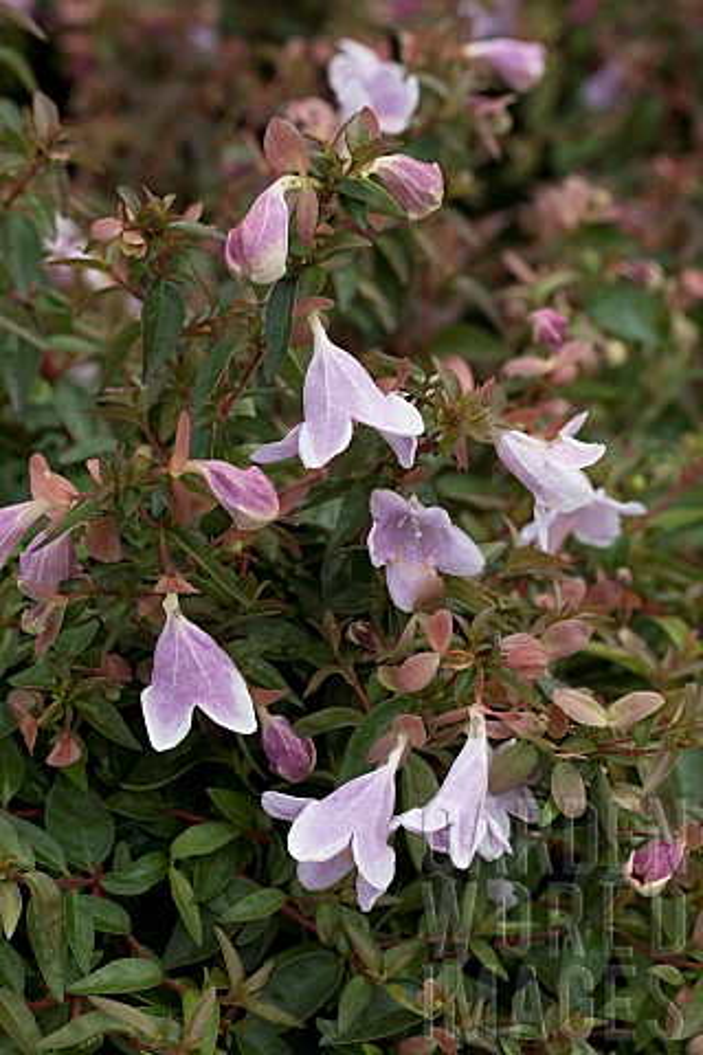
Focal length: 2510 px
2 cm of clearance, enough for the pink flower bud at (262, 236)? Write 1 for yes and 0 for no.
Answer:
1
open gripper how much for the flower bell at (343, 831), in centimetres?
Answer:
2.5
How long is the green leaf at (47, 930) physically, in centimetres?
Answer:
2.2
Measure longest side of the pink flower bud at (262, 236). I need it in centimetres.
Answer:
1.8
